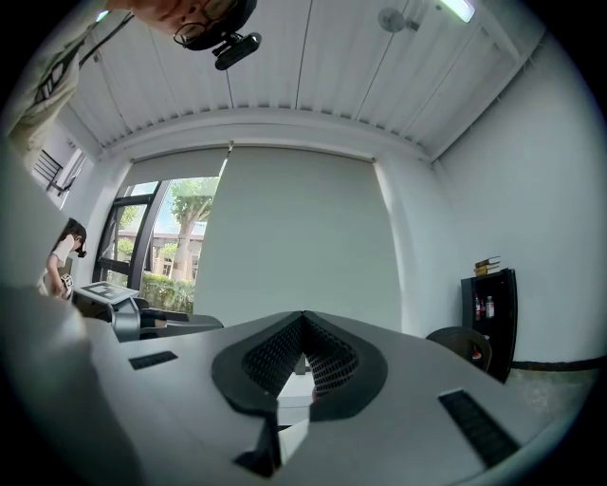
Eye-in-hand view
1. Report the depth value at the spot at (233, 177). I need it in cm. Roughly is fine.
The z-distance from the camera to the spot at (233, 177) is 124 cm.
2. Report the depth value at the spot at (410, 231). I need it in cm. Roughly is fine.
The z-distance from the camera to the spot at (410, 231) is 108 cm.
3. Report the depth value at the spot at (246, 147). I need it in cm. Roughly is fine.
The z-distance from the camera to the spot at (246, 147) is 139 cm.
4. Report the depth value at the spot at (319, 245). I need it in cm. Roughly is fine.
The z-distance from the camera to the spot at (319, 245) is 114 cm.
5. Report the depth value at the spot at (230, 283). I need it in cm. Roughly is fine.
The z-distance from the camera to the spot at (230, 283) is 97 cm.
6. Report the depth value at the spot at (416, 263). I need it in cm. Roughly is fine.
The z-distance from the camera to the spot at (416, 263) is 99 cm.
